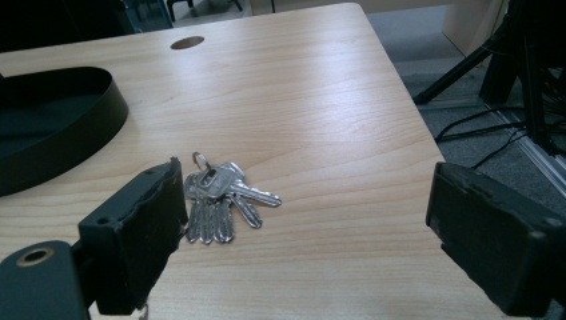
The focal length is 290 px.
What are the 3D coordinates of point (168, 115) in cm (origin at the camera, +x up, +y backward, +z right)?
(4.0, -26.4, -10.3)

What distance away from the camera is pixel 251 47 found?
0.361 metres

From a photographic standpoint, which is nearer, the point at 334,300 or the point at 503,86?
the point at 334,300

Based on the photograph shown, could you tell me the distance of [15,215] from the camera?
0.194 metres

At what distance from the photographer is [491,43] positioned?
104.4cm

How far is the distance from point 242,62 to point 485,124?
112.9cm

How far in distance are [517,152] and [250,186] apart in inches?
44.53

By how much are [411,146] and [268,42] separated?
0.251m

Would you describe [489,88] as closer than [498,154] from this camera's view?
No

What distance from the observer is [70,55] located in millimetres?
464

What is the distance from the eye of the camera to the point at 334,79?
0.268 meters

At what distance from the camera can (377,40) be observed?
320 millimetres

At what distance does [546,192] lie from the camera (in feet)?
2.762

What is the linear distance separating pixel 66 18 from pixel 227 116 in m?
1.178

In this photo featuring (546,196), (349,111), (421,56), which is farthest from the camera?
(421,56)

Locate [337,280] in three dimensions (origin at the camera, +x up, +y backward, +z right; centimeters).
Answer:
(-5.4, -12.9, 2.4)

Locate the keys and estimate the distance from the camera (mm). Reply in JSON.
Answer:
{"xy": [220, 200], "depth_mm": 174}

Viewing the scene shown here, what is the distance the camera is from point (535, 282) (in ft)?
0.189
